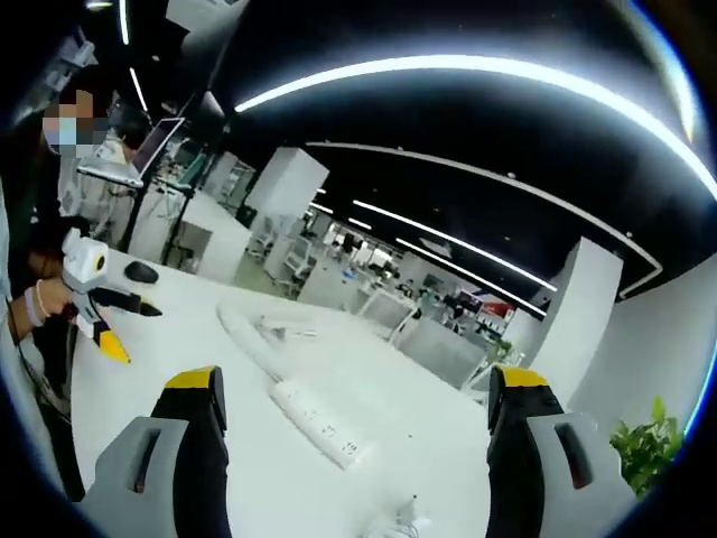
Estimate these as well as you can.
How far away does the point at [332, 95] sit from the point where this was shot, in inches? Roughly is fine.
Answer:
About 101 in
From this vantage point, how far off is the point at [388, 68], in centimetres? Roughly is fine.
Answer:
About 146 cm
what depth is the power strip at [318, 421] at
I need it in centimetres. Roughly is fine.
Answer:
About 32 cm
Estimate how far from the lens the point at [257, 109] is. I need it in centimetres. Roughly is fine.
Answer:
About 356 cm
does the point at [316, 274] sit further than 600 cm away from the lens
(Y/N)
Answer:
N
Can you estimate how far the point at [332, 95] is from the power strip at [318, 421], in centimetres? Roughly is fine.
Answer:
About 342 cm
